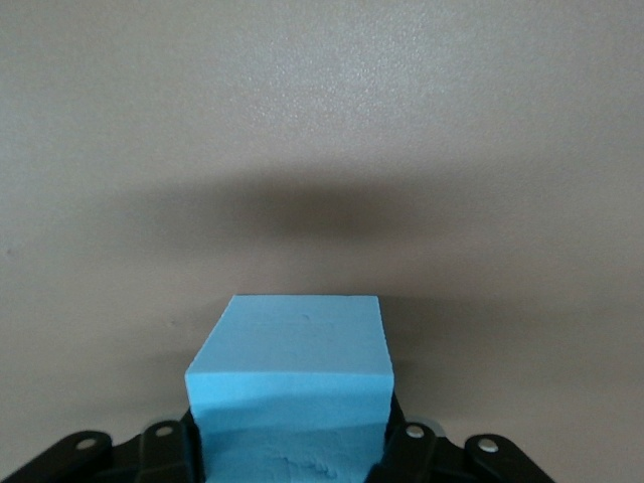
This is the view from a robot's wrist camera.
<question>What is the distance between the camera and the point at 550,263 in millimeters?</question>
<answer>152 millimeters</answer>
<question>Check whether the distance from the camera to the point at 390,371 is below 200 millimeters. Return a boolean.</question>
<answer>true</answer>
<question>Estimate the camera's range to the point at 151,406. Give it in millimeters.</question>
<answer>179 millimeters</answer>
<question>Which is farther from the spot the photo was taken from, the point at 419,419 or the point at 442,100?</question>
<answer>the point at 419,419</answer>
<question>Find the distance between the point at 419,419 and the point at 550,263. Give it in millimeters.</question>
<answer>88 millimeters</answer>
<question>How far is the point at 400,110 from where the picture was taken in millimeters?</question>
<answer>137 millimeters</answer>
<question>How far from the camera would you say the point at 57,438 is in millimeters?</question>
<answer>187 millimeters</answer>
